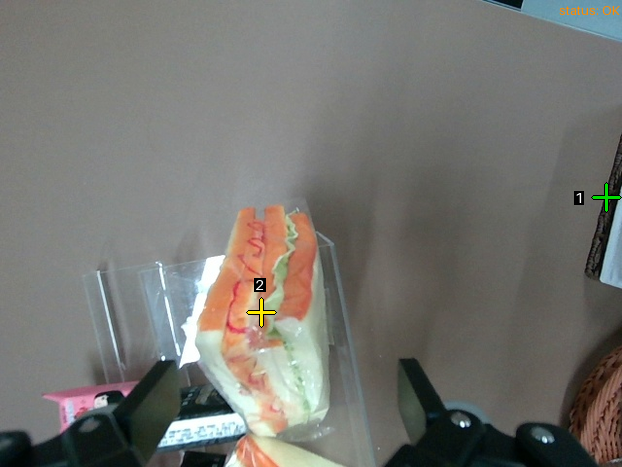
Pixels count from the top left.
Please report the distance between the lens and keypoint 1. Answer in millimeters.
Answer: 406
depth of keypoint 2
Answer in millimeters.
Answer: 162
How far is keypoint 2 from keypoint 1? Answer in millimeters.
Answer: 427
